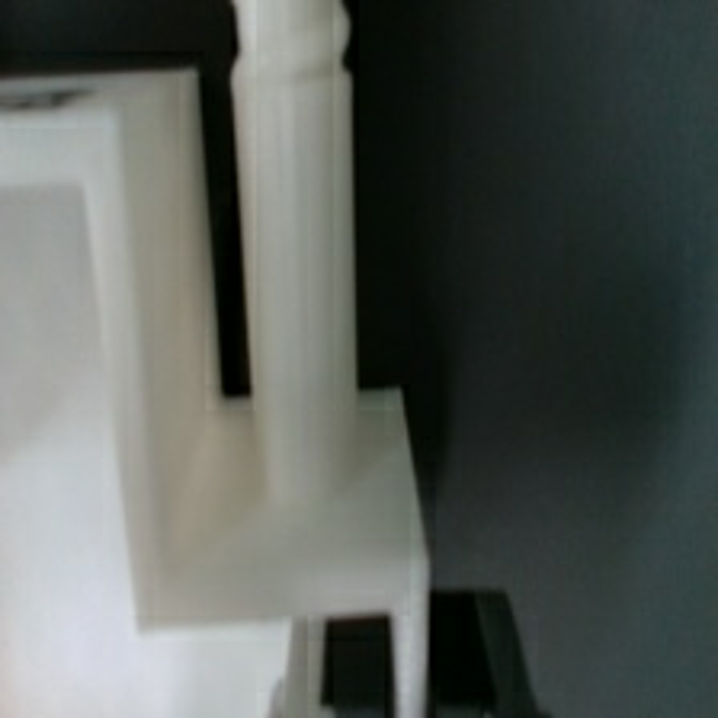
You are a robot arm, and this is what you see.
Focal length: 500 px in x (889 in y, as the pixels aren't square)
| true distance pixel <229, 229> to pixel <20, 447> | 0.040 m |
| pixel <584, 258> z distance from camera | 0.085 m |
| pixel <581, 479> ↔ pixel <626, 318> distance | 0.018 m |
| pixel <11, 363> depth (from camera) | 0.080 m |
| pixel <421, 248> range from camera | 0.083 m |
| camera-to-pixel <626, 318> distance | 0.087 m |
